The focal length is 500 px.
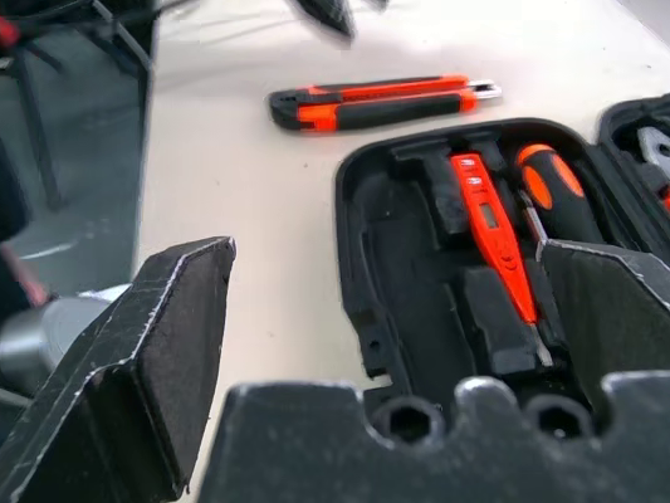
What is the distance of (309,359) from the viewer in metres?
0.23

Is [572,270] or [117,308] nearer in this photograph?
[117,308]

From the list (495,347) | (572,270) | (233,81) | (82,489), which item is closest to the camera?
(82,489)

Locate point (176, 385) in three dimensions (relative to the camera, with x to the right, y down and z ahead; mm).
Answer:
(-21, 18, 69)

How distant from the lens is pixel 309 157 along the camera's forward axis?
31.6cm

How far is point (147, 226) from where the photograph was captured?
0.959ft

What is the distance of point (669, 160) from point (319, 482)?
0.28 m

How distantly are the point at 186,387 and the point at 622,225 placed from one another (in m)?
0.23

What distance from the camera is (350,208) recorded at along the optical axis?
252 millimetres

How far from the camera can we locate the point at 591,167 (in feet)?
0.83

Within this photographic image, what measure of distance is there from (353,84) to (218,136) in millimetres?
97

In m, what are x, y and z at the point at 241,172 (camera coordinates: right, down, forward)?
(-0.057, -0.049, 0.313)

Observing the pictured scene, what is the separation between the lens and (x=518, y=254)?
0.23m

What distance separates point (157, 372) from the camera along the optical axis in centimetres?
6.4

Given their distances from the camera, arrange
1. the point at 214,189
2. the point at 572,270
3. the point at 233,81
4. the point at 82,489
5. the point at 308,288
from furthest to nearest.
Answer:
1. the point at 233,81
2. the point at 214,189
3. the point at 308,288
4. the point at 572,270
5. the point at 82,489

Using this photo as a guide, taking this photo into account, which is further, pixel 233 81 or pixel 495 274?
pixel 233 81

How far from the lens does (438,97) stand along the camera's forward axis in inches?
12.69

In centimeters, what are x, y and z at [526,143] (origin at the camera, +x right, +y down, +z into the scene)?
(10.8, -6.1, 27.7)

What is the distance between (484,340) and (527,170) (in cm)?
10.6

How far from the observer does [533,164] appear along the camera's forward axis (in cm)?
26.1

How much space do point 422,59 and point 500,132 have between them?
123mm

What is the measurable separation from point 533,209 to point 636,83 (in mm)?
169

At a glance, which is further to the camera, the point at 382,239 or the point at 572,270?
the point at 382,239
